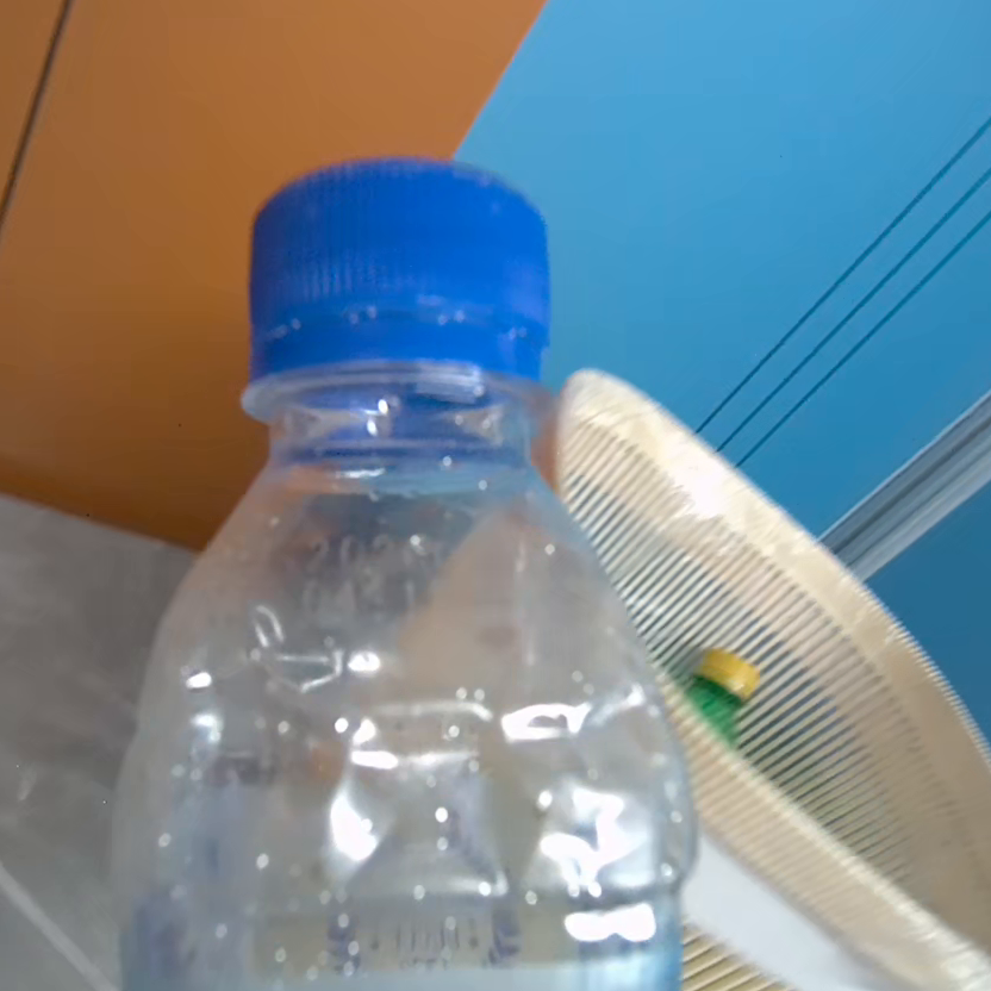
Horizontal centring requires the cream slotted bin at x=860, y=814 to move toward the left.
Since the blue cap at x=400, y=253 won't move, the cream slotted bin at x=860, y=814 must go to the left in the image to meet it.
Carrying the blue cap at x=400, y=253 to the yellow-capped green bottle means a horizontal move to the right in the frame.
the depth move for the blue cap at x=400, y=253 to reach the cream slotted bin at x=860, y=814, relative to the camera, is farther
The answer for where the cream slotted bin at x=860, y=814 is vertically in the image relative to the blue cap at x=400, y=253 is down.
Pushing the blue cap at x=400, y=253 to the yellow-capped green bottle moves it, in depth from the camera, farther
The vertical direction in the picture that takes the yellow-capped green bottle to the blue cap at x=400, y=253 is up.
